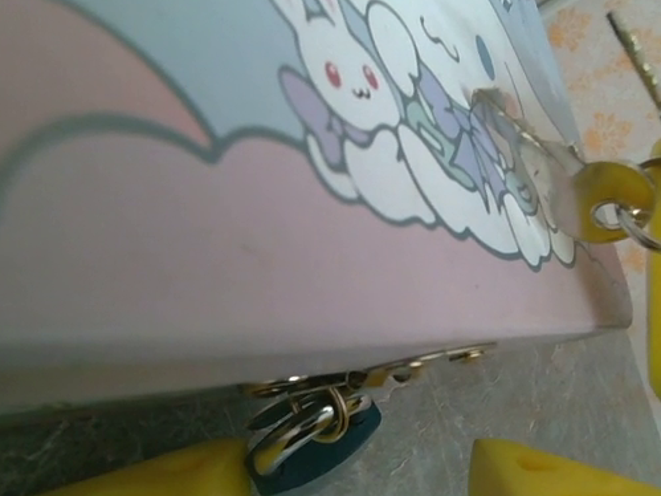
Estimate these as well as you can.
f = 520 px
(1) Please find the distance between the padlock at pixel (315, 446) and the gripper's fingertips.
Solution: Roughly 0.4 inches.
